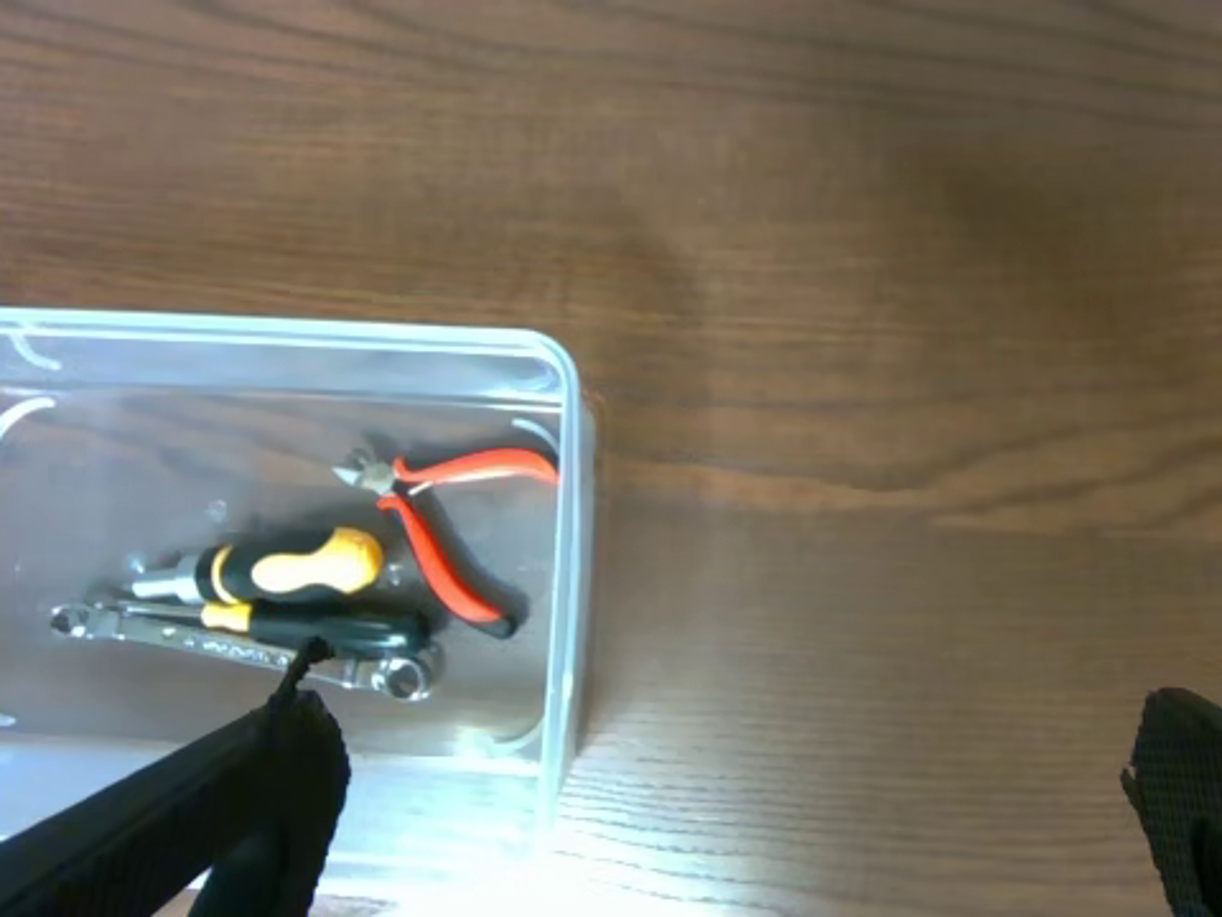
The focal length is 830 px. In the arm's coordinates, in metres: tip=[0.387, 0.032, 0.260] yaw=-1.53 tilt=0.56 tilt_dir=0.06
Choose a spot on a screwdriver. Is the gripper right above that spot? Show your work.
Screwdriver: at (306, 564)
Going straight down, the gripper lands at: (744, 614)
Error right in the picture ≈ -0.182 m
Error up in the picture ≈ 0.021 m
Picture right, in the arm's axes = (cos(yaw), sin(yaw)) = (cos(-1.53), sin(-1.53)) = (0.041, -0.999)
Picture up, in the arm's axes = (-sin(yaw), cos(yaw)) = (0.999, 0.041)
Move = error right × picture right + error up × picture up = -0.182 × (0.041, -0.999) + 0.021 × (0.999, 0.041) = (0.014, 0.183) m
Goal = tip + move = (0.387, 0.032) + (0.014, 0.183) = (0.401, 0.215) m
Distance to move = √(0.014² + 0.183²) = 0.184 m
Lined up (within 0.02 m)? 0.184 ≥ 0.02, so no
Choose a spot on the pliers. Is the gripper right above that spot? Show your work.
Pliers: at (378, 475)
Going straight down, the gripper lands at: (744, 614)
Error right in the picture ≈ -0.164 m
Error up in the picture ≈ 0.061 m
Picture right, in the arm's axes = (cos(yaw), sin(yaw)) = (cos(-1.53), sin(-1.53)) = (0.041, -0.999)
Picture up, in the arm's axes = (-sin(yaw), cos(yaw)) = (0.999, 0.041)
Move = error right × picture right + error up × picture up = -0.164 × (0.041, -0.999) + 0.061 × (0.999, 0.041) = (0.054, 0.166) m
Goal = tip + move = (0.387, 0.032) + (0.054, 0.166) = (0.441, 0.198) m
Distance to move = √(0.054² + 0.166²) = 0.175 m
Lined up (within 0.02 m)? 0.175 ≥ 0.02, so no
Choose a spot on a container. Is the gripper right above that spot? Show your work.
Container: at (141, 434)
Going straight down, the gripper lands at: (744, 614)
Error right in the picture ≈ -0.277 m
Error up in the picture ≈ 0.079 m
Picture right, in the arm's axes = (cos(yaw), sin(yaw)) = (cos(-1.53), sin(-1.53)) = (0.041, -0.999)
Picture up, in the arm's axes = (-sin(yaw), cos(yaw)) = (0.999, 0.041)
Move = error right × picture right + error up × picture up = -0.277 × (0.041, -0.999) + 0.079 × (0.999, 0.041) = (0.068, 0.280) m
Goal = tip + move = (0.387, 0.032) + (0.068, 0.280) = (0.455, 0.312) m
Distance to move = √(0.068² + 0.280²) = 0.288 m
Lined up (within 0.02 m)? 0.288 ≥ 0.02, so no
